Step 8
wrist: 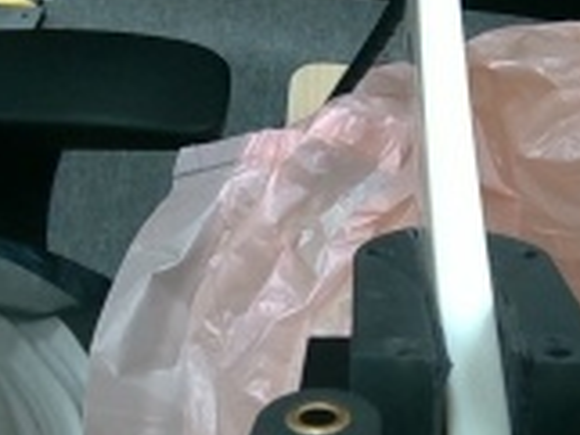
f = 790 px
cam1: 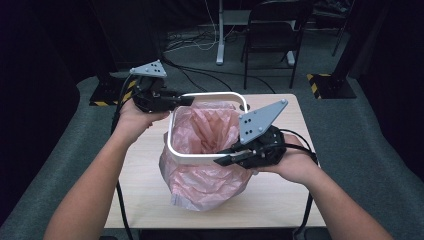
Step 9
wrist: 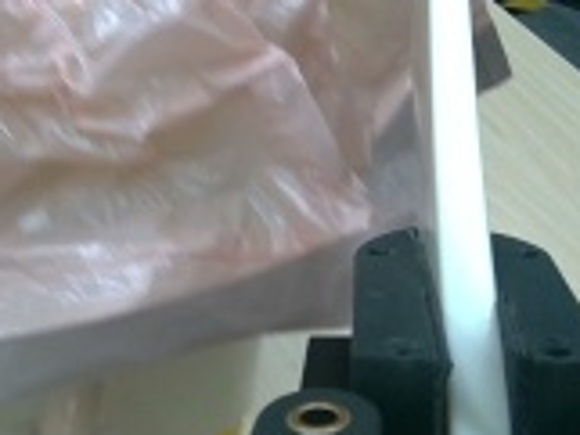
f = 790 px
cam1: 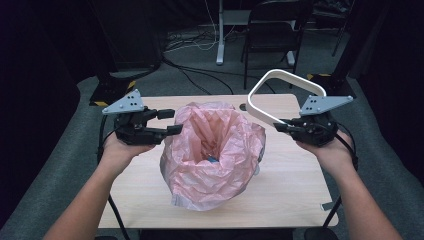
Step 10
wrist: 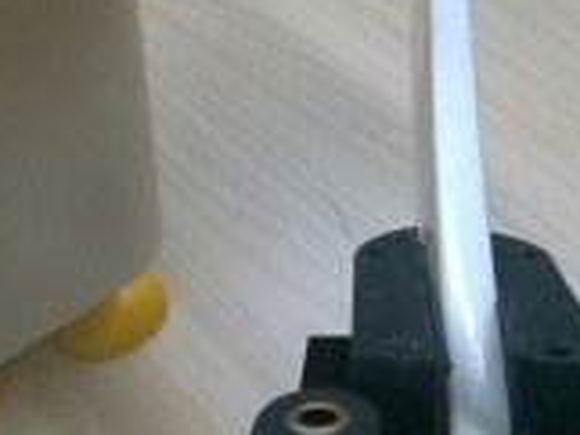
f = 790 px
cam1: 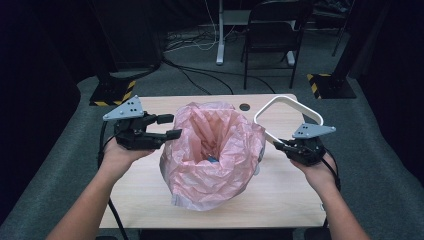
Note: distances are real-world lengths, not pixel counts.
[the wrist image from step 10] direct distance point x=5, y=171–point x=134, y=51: 0.043 metres
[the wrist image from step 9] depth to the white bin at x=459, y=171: 0.094 metres
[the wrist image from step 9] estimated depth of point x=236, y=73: 0.143 metres
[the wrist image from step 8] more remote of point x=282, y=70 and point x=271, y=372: Point x=282, y=70
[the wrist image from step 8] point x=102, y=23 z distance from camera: 1.579 metres
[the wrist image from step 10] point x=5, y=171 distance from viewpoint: 0.196 metres
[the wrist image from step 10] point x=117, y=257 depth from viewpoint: 0.247 metres
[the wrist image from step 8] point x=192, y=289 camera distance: 0.205 metres
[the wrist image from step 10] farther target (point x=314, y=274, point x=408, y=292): Point x=314, y=274
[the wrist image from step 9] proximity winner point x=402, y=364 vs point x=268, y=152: Point x=402, y=364
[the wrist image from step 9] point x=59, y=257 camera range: 0.139 metres
